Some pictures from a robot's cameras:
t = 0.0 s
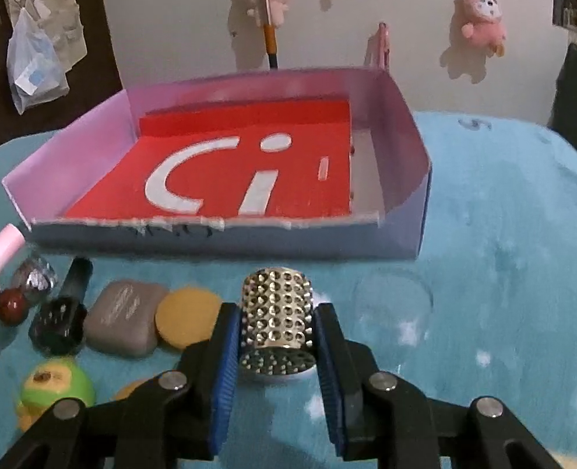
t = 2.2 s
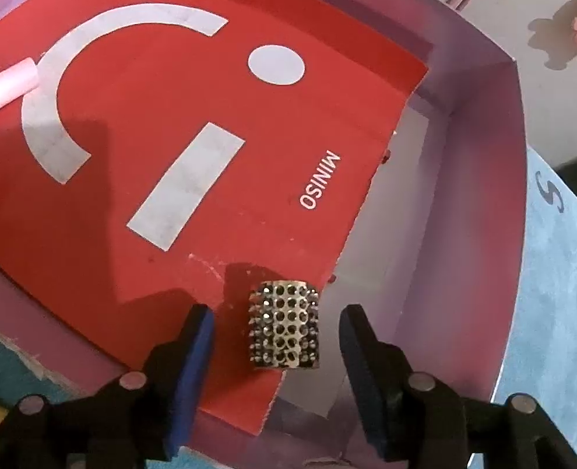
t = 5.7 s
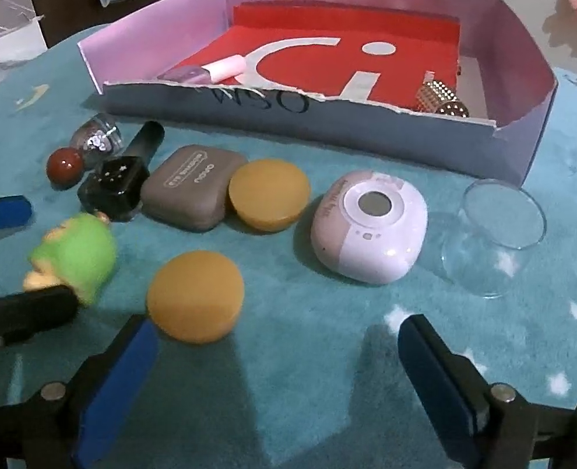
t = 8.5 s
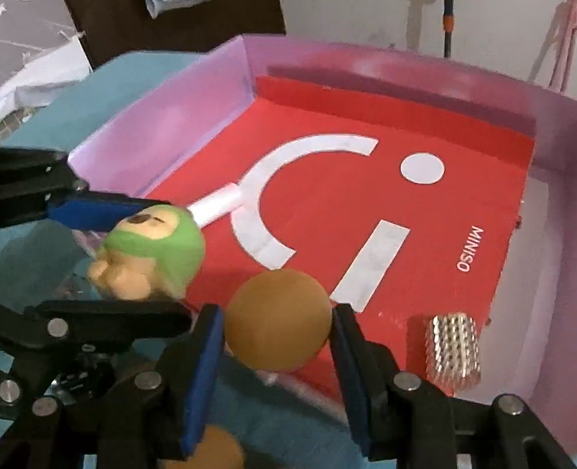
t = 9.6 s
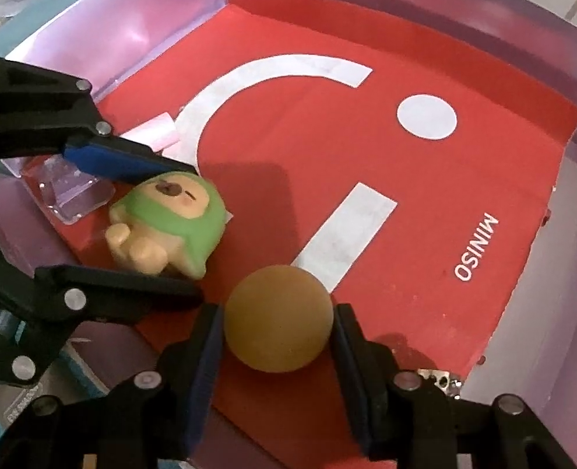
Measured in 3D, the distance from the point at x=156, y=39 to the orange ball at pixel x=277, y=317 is twenty-two centimetres.
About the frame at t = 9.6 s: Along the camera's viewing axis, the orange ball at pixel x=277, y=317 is twelve centimetres out.
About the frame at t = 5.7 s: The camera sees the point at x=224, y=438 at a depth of eleven centimetres.
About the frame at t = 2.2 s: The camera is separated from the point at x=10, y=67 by twelve centimetres.
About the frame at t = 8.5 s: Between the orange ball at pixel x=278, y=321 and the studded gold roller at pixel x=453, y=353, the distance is eight centimetres.
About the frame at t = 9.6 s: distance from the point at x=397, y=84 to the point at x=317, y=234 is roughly ten centimetres
